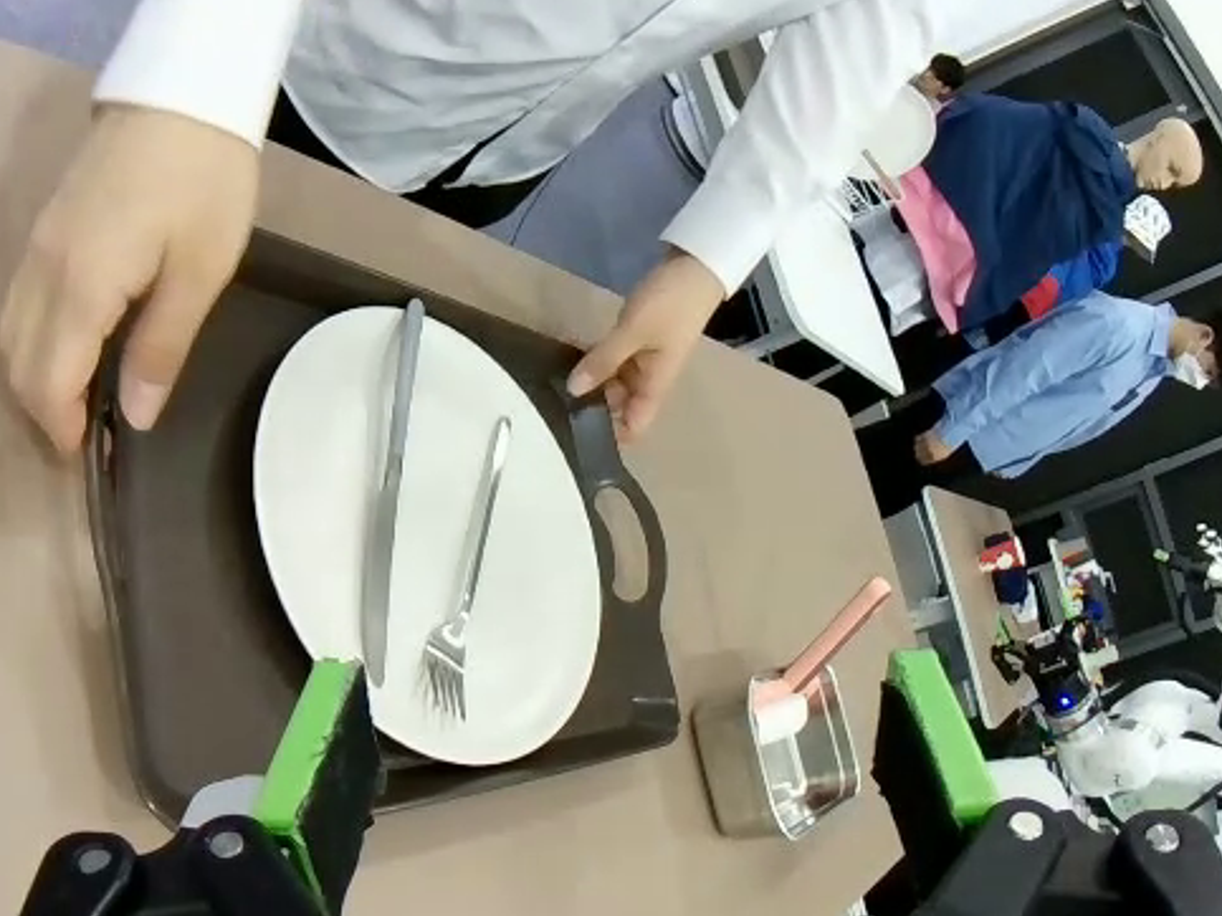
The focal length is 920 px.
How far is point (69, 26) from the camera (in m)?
1.33
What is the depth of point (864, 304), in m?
1.71
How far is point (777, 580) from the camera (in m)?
0.88
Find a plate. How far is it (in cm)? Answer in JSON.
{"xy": [545, 565], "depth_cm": 55.3}
